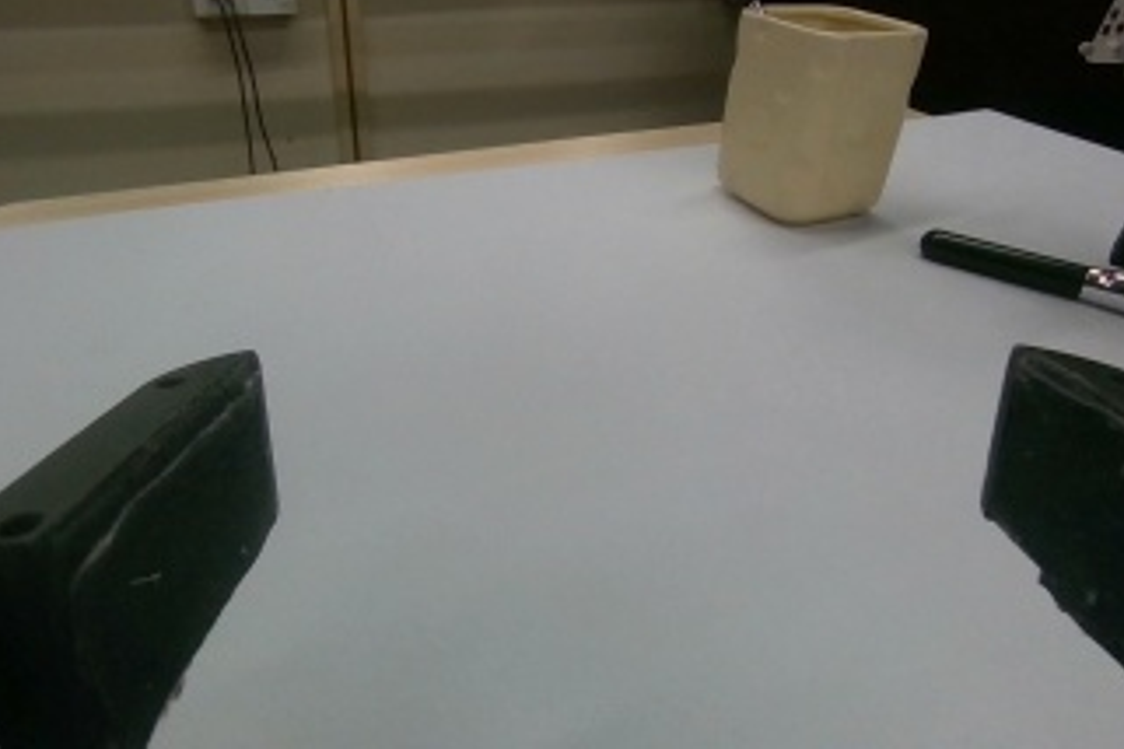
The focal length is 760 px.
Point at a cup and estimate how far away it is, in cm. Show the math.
Position in the image: (824, 106)
Edges: (727, 97), (899, 132)
Size in pixels = √((899 - 727)² + (132 - 97)²) = 176 px
Physical size ≈ 9.8 cm
Distance from the camera = focal length · physical size / size in pixels = 760 · 9.8 / 176 = 42.3 cm
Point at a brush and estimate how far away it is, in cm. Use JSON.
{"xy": [1041, 271], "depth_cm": 38.4}
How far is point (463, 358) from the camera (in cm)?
31.4
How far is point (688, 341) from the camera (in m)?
0.332
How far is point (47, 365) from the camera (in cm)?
29.7
